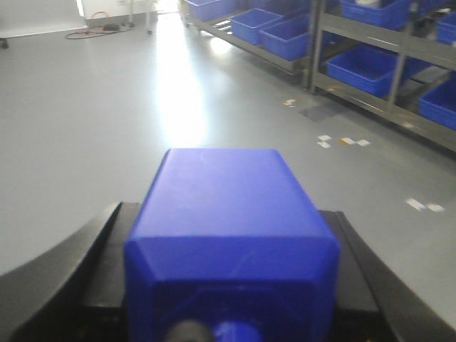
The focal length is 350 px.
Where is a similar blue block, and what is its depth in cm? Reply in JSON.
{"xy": [231, 249], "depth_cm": 7.0}
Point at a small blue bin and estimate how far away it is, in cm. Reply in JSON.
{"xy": [392, 16], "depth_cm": 194.7}
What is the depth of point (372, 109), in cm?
212.2
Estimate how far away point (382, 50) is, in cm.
232.3
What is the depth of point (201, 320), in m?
0.067
